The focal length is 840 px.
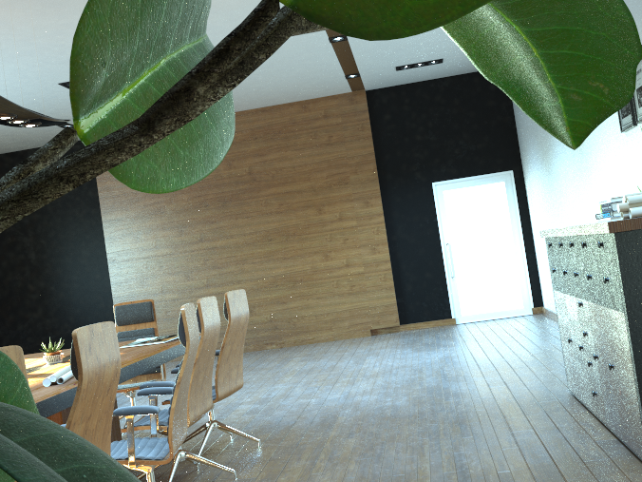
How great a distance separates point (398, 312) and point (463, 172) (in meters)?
2.33

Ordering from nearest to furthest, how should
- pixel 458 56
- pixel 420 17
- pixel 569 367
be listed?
pixel 420 17, pixel 569 367, pixel 458 56

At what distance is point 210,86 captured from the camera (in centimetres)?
35

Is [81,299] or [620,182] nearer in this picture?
[620,182]

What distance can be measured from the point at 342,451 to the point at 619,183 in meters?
3.28

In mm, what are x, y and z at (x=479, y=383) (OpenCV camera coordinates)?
(1363, 1230, 7325)

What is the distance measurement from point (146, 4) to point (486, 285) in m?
12.6

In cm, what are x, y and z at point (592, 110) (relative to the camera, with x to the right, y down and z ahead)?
(18, -9, 58)

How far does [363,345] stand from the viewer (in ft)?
38.2

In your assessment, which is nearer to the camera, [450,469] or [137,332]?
[450,469]

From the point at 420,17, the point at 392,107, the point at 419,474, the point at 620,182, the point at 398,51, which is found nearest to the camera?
the point at 420,17

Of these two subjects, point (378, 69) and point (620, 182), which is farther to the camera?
point (378, 69)

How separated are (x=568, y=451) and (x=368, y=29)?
4.79 m

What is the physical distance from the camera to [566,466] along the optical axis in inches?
175

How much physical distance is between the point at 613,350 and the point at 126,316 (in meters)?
4.49

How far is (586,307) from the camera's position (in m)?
5.16

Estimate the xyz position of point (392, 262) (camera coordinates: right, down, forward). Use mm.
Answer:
(1087, 332, 12848)

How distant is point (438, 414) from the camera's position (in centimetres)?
626

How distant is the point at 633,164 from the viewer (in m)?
6.44

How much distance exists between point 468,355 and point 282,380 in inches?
80.5

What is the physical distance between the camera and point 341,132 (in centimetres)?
1285

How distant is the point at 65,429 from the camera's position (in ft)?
1.12

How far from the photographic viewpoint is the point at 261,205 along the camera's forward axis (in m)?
13.0
